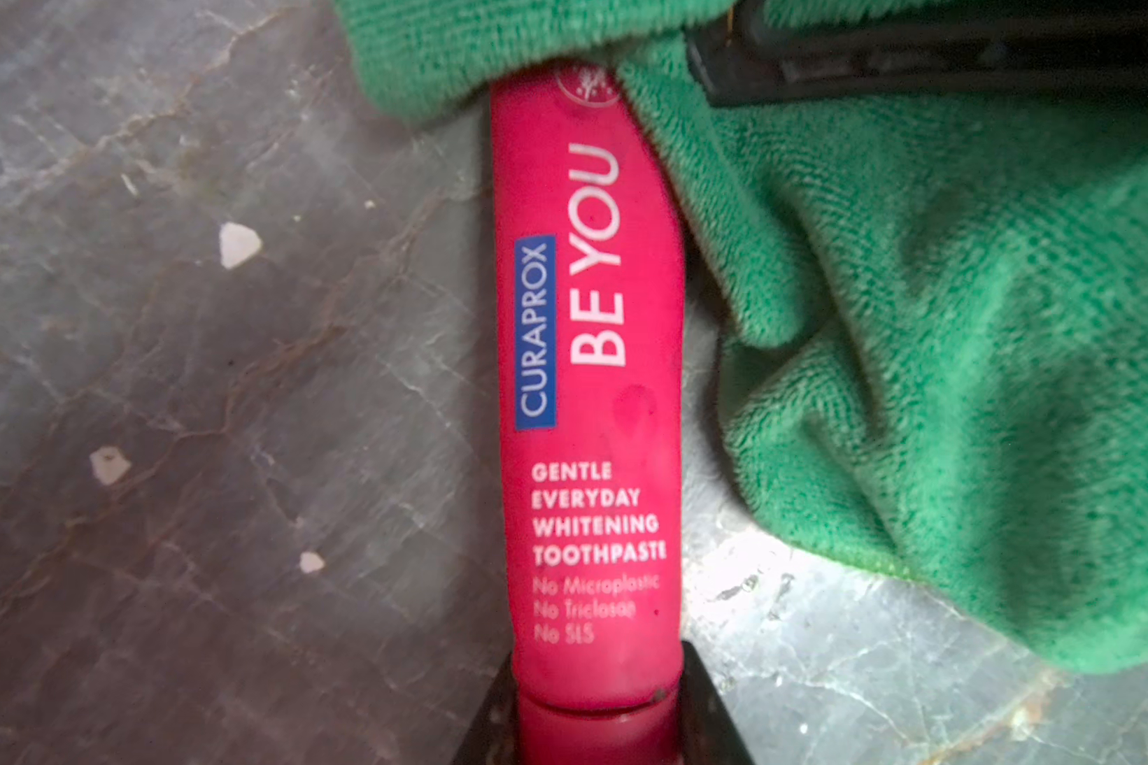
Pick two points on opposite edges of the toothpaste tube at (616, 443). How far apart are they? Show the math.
Real span ≈ 3.1 cm
Edge pixels: (501, 447), (680, 441)
Span in pixels = √((680 − 501)² + (447 − 441)²) = 179 px
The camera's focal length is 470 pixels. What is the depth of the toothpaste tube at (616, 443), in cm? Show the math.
Depth = focal length × real span ÷ span in pixels = 470 × 3.1 ÷ 179 = 8.1 cm
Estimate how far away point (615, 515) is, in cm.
7.4
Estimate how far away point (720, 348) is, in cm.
10.4
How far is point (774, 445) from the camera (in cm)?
9.2
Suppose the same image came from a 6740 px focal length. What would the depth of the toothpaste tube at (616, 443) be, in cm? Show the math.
Depth = focal length × real span ÷ span in pixels = 6740 × 3.1 ÷ 179 = 116.7 cm
